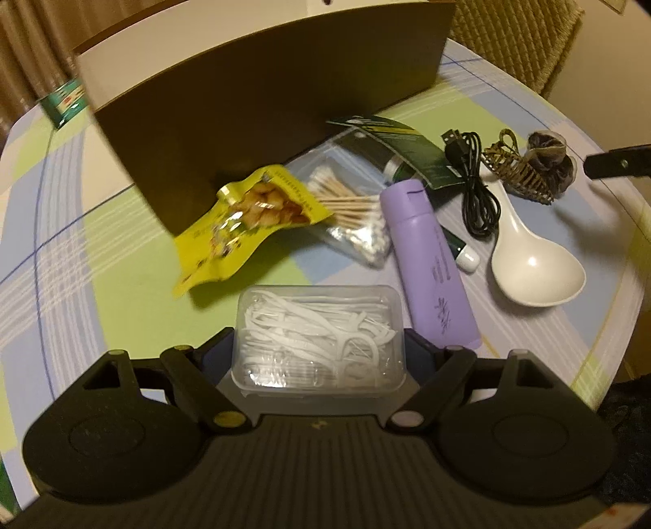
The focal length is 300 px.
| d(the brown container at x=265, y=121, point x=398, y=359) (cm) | 17.1 |
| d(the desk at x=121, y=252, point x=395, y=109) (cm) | 29.6 |
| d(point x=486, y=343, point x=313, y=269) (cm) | 12.7 |
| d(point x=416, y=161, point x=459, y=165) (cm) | 5.3 |
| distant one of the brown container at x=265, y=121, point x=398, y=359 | brown container at x=265, y=121 |
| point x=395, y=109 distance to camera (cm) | 28.7 |
